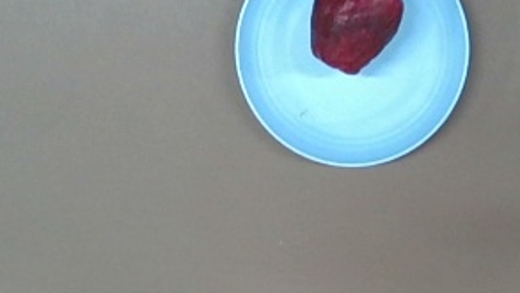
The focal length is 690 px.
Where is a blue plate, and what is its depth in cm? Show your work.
Pixel: (370, 118)
Opposite edges: (235, 48), (469, 48)
Span in pixels = 469 - 235 = 234 px
Physical span: about 20.0 cm
Distance = focal length * physical span / span in pixels = 690 * 20.0 / 234 = 59.0 cm
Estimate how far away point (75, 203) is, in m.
0.656
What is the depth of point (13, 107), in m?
0.641
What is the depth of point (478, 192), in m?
0.628
